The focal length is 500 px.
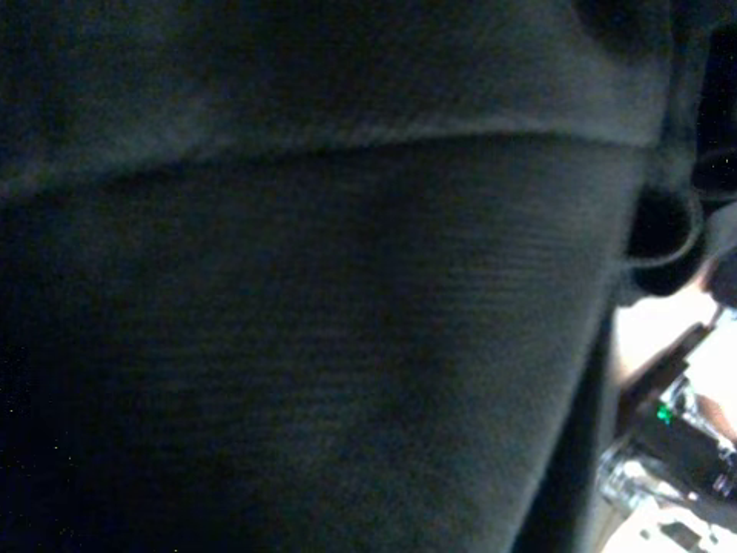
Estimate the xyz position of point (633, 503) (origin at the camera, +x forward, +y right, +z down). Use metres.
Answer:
(0.469, 0.254, 0.217)

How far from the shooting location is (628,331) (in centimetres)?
36.2

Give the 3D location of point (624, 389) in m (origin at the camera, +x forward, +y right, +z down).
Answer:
(0.449, 0.233, 0.103)

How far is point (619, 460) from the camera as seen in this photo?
1.441 ft

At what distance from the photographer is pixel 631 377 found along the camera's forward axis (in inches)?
17.57

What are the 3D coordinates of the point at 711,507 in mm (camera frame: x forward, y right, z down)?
(418, 294, 198)

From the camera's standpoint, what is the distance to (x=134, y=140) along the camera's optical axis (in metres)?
0.075

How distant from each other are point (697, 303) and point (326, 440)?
1.762 ft

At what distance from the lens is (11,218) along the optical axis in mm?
73

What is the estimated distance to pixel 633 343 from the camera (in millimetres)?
390

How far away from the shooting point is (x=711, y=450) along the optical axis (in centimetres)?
43.3

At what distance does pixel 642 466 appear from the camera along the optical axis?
0.455 meters

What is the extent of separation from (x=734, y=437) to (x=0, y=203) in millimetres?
566

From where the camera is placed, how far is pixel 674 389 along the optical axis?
0.489 metres
